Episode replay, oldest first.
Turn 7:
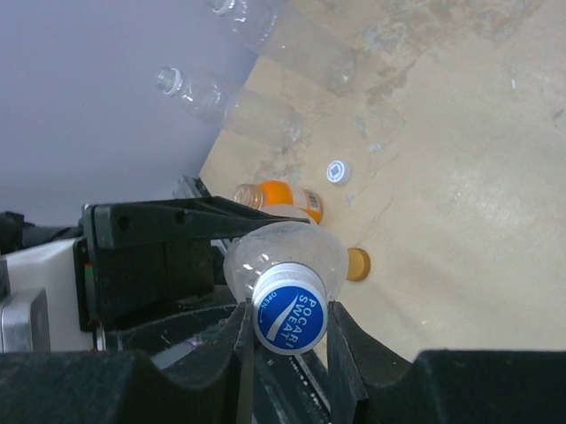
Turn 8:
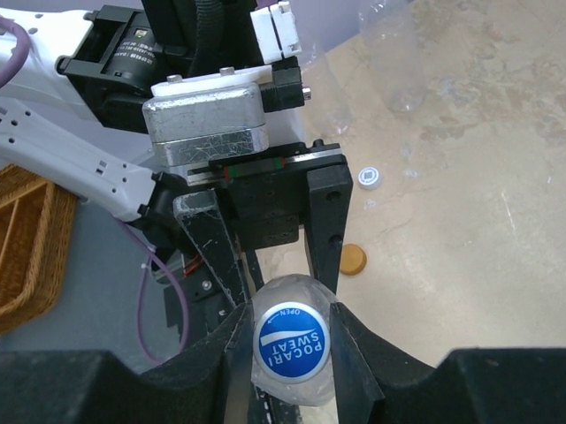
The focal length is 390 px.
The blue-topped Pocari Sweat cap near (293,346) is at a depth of 0.128 meters.
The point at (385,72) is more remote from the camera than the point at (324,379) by 0.379 meters.
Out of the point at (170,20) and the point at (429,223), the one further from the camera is the point at (429,223).
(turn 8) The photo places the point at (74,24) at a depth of 0.275 meters.
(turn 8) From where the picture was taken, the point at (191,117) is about 0.135 meters away.
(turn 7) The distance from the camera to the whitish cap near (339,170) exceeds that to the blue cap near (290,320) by 0.348 meters.
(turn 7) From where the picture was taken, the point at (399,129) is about 0.448 meters away.
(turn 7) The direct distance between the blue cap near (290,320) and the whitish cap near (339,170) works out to 0.367 meters.
